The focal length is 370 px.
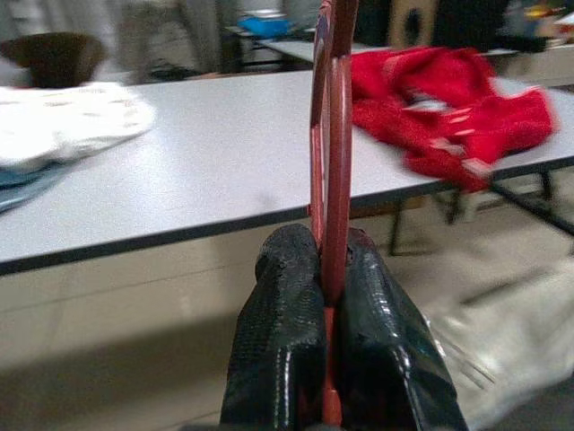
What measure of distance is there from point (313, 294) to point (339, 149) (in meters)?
0.025

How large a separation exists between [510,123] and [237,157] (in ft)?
1.136

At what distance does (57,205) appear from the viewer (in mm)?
351

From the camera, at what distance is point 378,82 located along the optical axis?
0.551 m

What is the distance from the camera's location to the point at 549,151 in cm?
45.3

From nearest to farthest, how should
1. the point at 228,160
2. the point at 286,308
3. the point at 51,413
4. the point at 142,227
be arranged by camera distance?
the point at 286,308, the point at 142,227, the point at 228,160, the point at 51,413

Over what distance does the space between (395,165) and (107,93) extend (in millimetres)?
445

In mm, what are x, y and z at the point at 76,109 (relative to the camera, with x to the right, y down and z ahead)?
(-285, -143, 491)

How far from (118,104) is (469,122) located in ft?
1.575

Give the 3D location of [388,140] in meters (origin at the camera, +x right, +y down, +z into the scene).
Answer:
(0.129, -0.096, 0.469)

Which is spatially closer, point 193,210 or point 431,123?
point 193,210

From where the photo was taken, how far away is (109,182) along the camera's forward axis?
0.392 meters

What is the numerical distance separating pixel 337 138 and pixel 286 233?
1.18 inches

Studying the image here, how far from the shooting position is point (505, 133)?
414 mm

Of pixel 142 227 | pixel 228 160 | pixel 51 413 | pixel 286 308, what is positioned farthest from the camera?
pixel 51 413

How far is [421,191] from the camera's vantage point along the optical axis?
380mm

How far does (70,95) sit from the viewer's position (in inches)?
20.56

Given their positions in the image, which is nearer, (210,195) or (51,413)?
(210,195)

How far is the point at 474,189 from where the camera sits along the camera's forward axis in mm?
369

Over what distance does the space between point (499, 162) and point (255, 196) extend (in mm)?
294

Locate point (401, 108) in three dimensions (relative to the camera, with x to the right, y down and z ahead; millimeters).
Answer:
(158, -150, 510)

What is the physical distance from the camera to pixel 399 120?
46.5 centimetres

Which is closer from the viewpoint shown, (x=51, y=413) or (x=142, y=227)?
(x=142, y=227)
